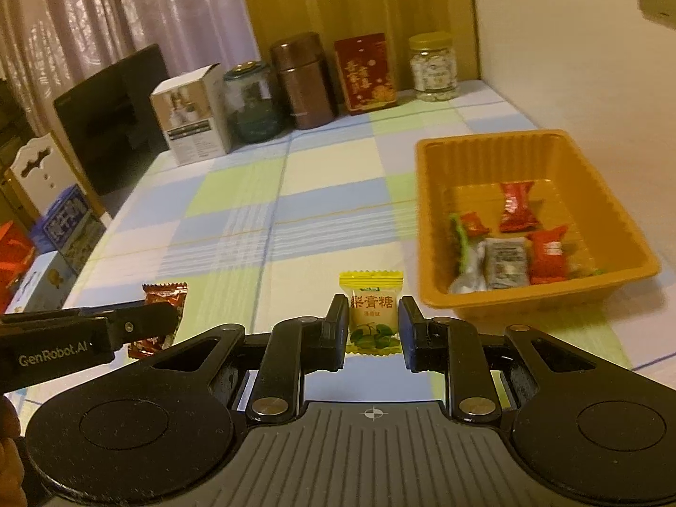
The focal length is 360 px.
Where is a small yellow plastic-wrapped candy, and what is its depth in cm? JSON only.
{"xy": [372, 294], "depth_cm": 14.3}
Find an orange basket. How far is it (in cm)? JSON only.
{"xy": [462, 172], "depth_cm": 47.4}
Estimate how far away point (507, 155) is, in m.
0.45
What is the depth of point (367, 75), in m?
0.70
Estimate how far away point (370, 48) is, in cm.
66.2
